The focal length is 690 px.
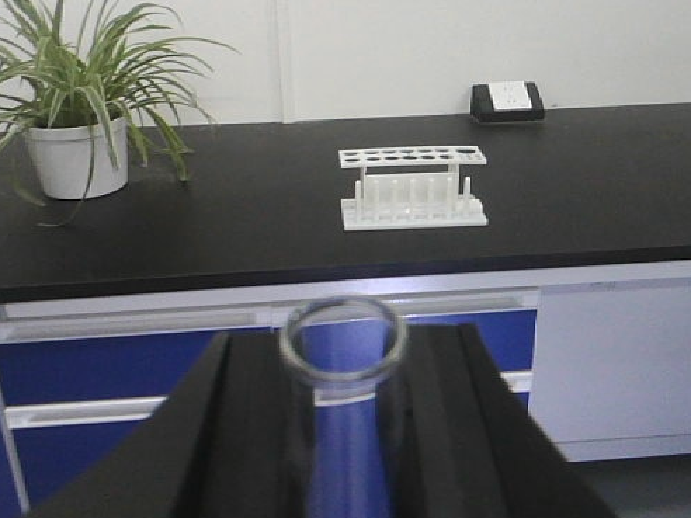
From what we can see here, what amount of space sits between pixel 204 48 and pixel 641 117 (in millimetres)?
981

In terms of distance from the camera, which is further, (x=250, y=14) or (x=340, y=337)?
(x=250, y=14)

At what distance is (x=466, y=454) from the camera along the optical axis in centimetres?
8.4

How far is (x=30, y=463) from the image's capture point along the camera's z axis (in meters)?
1.057

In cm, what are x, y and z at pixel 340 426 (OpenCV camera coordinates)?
(-0.1, 2.3, 9.8)

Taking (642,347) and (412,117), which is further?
(412,117)

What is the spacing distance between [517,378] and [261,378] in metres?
1.012

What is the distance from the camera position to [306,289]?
0.943 m

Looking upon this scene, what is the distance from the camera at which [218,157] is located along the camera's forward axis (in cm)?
133.4

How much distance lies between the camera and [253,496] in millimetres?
80

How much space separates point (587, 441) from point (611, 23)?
0.931m

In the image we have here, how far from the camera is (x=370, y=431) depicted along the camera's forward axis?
0.325ft

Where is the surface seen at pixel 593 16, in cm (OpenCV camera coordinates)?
(55.8, -54.7, 152.9)

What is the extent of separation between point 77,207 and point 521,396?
760 millimetres

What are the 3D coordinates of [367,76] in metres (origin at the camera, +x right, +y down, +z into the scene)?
(0.051, -0.414, 1.539)

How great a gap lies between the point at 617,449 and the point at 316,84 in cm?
104.4

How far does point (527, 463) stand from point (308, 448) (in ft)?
0.095

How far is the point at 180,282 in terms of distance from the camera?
91.5 centimetres

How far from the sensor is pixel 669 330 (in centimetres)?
142.2

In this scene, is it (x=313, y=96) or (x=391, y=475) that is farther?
(x=313, y=96)

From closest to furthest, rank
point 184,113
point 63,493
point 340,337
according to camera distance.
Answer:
point 63,493, point 340,337, point 184,113

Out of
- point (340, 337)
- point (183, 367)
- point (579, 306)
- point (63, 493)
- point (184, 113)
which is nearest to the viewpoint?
point (63, 493)

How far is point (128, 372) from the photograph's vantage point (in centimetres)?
100.2
